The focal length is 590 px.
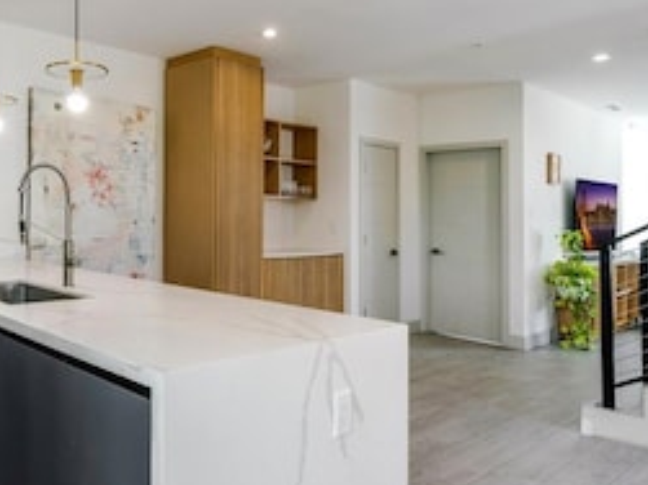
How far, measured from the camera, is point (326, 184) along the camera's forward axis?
6.14 metres

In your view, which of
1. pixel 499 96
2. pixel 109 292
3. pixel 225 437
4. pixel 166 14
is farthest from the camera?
pixel 499 96

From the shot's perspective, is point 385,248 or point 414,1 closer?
point 414,1

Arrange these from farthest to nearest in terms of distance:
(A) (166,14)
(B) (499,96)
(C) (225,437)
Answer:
1. (B) (499,96)
2. (A) (166,14)
3. (C) (225,437)

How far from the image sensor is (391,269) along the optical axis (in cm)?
687

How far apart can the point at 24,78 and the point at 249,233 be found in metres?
2.12

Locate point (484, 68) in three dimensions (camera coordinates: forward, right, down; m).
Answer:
(5.93, 1.27, -1.58)

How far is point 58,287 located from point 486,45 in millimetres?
3921

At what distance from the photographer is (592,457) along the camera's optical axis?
3714 millimetres

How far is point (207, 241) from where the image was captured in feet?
15.0

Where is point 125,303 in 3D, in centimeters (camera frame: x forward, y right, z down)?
(211, -75, 23)

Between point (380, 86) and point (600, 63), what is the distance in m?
1.77

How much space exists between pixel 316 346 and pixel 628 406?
10.5 feet

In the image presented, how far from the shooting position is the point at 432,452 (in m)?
3.50

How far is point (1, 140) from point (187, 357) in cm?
310

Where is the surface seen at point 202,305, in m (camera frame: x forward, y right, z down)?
(2.13, -0.46, 0.23)

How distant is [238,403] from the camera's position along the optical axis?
1419 mm

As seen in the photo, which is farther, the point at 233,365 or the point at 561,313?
the point at 561,313

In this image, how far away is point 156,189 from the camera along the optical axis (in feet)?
15.5

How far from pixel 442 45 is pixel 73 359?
14.0ft

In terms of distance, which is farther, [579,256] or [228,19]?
[579,256]

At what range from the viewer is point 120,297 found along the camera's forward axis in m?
2.24

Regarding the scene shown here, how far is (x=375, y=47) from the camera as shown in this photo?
495 centimetres
